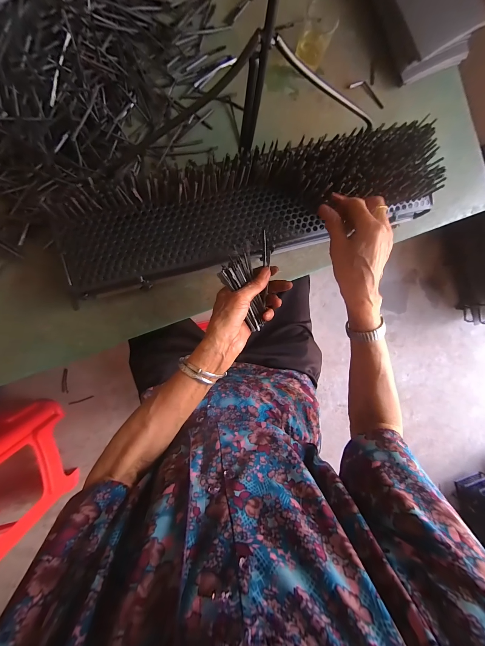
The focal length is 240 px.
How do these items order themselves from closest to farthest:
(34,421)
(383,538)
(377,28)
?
(383,538) < (377,28) < (34,421)

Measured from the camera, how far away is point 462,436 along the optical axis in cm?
126.7

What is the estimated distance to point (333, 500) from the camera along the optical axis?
0.876 feet

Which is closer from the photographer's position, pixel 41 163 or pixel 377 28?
pixel 41 163

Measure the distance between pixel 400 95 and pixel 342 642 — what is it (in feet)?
2.585

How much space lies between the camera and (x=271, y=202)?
0.376 meters

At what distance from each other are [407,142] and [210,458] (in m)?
0.536

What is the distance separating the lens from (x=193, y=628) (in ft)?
0.487

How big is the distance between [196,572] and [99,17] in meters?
0.715

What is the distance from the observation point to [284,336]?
0.574m

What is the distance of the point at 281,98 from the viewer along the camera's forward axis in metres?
0.453

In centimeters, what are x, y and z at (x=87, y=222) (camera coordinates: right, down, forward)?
(-22.4, -14.5, 34.6)

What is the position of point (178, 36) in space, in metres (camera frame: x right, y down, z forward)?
(-0.111, -0.498, 0.417)

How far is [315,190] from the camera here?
35.1 centimetres

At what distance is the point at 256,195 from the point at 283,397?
1.119 ft

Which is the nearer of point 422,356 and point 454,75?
point 454,75

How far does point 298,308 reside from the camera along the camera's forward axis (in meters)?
0.622

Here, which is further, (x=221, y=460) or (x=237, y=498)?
(x=221, y=460)

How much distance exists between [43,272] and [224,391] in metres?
0.373

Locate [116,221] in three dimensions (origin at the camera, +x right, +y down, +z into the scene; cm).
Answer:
(-18.4, -14.8, 35.0)

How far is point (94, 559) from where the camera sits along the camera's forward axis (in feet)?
0.690

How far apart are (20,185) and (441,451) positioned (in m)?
1.887

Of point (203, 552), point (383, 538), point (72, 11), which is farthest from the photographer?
point (72, 11)
